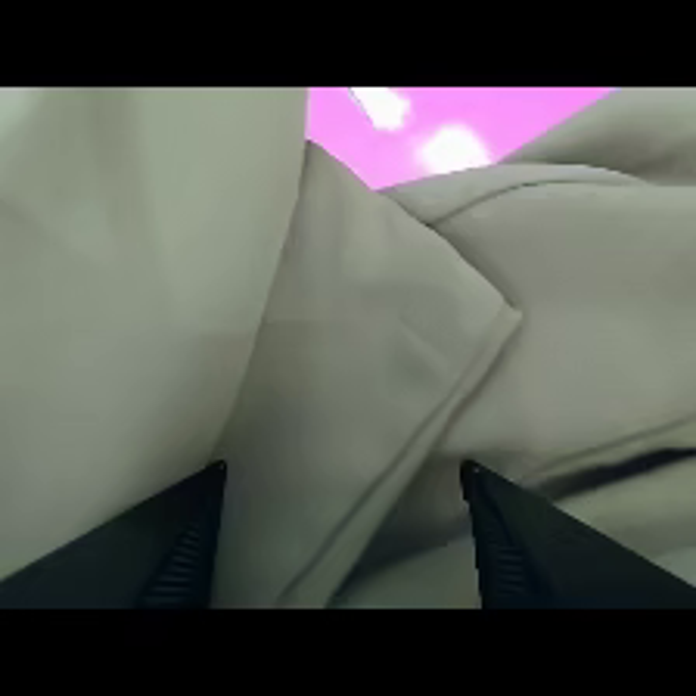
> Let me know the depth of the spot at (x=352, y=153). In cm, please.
It's roughly 18.2 centimeters from the lens.
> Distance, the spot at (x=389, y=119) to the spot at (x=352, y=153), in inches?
That's roughly 0.5 inches.
